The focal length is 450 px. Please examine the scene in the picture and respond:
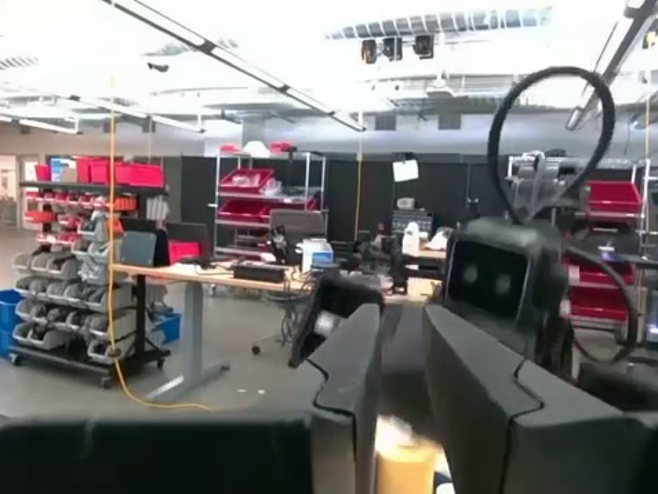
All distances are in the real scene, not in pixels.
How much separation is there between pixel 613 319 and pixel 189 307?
11.549 ft

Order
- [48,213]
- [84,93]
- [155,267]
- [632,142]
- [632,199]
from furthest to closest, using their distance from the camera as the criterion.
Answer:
[84,93] > [632,142] > [632,199] > [48,213] > [155,267]

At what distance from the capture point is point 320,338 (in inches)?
10.18

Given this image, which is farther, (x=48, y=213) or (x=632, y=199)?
(x=632, y=199)

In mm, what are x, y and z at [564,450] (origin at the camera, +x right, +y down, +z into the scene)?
(24, 21, 43)

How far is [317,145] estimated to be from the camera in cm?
520.2

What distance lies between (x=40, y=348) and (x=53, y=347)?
8.8cm

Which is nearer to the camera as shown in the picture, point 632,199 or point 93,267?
point 93,267

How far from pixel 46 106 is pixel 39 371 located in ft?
12.115

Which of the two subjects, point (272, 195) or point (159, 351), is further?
point (272, 195)

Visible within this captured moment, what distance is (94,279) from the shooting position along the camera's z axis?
8.932 ft

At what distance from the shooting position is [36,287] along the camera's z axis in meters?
3.019

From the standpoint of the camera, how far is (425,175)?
4.538 meters

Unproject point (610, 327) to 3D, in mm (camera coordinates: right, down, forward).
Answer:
(2511, 719, 3777)

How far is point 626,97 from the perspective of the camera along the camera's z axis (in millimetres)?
4195

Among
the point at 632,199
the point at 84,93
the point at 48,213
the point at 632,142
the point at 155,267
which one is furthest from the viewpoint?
the point at 84,93

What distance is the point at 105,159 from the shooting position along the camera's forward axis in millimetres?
2813

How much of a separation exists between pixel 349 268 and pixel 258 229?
2724 mm

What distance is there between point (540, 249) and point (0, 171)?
21.422 ft

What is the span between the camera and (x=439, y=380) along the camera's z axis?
87 mm

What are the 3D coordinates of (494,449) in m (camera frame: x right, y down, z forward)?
(0.024, 0.029, 0.062)

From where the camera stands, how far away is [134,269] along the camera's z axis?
2.514 metres

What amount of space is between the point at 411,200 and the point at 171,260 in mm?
2631
